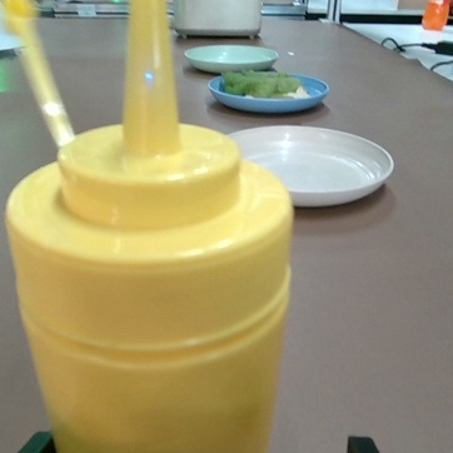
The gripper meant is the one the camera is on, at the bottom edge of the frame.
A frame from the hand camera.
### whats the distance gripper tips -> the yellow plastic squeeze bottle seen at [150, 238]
99 millimetres

